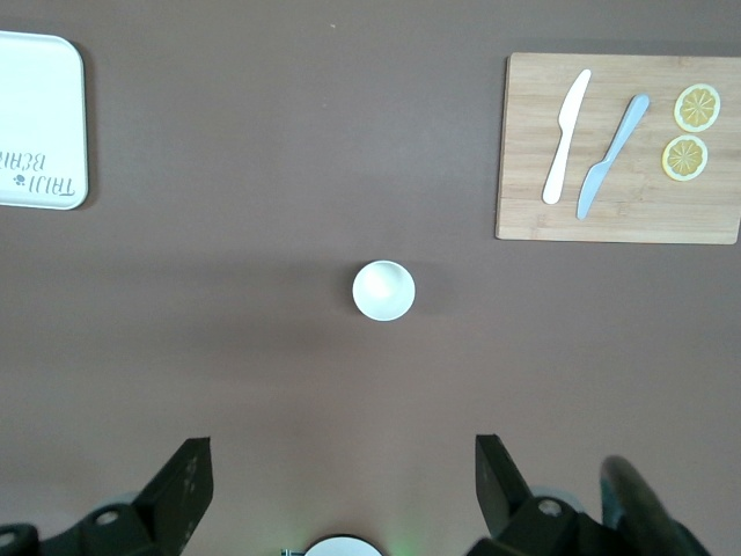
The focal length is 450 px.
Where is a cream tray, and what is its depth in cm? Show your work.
Pixel: (42, 116)
Edge pixels: (44, 35), (44, 209)
Size in pixels = 209 - 35 = 174 px
Actual size ≈ 22.1 cm
Distance = focal length * actual size / size in pixels = 450 * 22.1 / 174 = 57.2 cm
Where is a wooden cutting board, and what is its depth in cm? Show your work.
Pixel: (620, 152)
Edge pixels: (618, 241), (622, 56)
Size in pixels = sqrt((622 - 618)^2 + (241 - 56)^2) = 185 px
Actual size ≈ 24.0 cm
Distance = focal length * actual size / size in pixels = 450 * 24.0 / 185 = 58.4 cm
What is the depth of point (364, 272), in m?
0.592
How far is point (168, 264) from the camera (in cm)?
63.1
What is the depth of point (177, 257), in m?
0.629
